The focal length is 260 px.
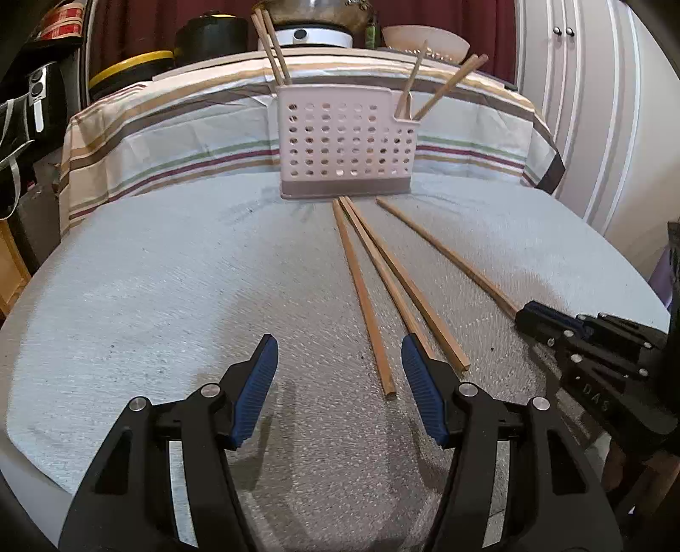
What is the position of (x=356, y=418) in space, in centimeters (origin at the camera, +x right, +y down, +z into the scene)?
(0.8, 7.5, 12.3)

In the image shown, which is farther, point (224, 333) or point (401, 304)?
point (401, 304)

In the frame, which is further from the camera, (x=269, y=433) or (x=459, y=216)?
(x=459, y=216)

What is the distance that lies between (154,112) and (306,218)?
45.7cm

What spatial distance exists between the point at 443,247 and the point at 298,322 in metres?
0.159

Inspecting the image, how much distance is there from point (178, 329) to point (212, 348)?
0.035m

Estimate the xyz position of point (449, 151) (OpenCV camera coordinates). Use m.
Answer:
(0.242, -0.274, 0.503)

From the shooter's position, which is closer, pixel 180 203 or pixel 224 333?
pixel 224 333

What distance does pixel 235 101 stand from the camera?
39.5 cm

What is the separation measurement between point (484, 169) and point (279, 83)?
0.507 metres

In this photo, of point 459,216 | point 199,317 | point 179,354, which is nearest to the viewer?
point 179,354

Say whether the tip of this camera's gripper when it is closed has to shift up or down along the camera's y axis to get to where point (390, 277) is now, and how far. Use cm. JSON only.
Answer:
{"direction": "up", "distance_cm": 3.3}

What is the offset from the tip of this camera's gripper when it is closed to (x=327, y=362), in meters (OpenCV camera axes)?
(-0.007, 0.017, 0.018)

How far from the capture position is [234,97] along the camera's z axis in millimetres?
389

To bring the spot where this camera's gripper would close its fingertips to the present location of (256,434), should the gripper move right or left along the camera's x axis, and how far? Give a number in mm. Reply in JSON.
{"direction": "left", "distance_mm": 43}

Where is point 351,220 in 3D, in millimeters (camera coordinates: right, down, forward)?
(11, -58, 279)

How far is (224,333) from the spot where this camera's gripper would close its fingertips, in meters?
0.083

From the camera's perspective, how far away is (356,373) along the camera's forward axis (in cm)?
14.4

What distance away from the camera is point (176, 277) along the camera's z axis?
200mm

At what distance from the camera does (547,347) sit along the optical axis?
151 mm

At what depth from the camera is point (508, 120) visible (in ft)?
1.455

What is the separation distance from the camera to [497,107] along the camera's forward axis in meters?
0.430

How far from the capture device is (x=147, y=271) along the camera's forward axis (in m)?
0.205

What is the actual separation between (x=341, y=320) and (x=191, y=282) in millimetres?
131

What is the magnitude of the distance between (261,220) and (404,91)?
10.92 inches

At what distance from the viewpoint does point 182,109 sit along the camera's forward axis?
37.9cm

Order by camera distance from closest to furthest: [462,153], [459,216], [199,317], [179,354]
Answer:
1. [179,354]
2. [199,317]
3. [459,216]
4. [462,153]
